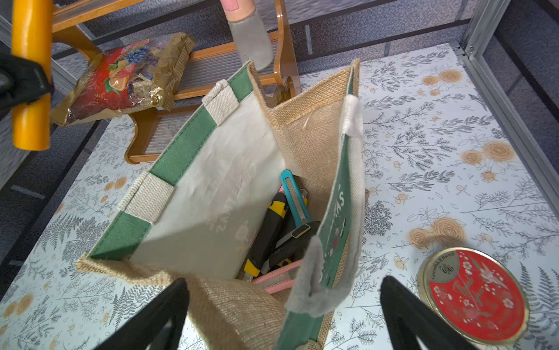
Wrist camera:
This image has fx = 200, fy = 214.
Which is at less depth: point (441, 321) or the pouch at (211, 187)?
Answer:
point (441, 321)
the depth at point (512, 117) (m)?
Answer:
0.413 meters
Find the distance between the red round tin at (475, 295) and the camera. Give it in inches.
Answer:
9.3 inches
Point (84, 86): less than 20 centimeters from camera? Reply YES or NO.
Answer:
NO
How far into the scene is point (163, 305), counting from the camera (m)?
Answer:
0.078 meters
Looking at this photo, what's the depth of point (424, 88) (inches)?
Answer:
17.7 inches
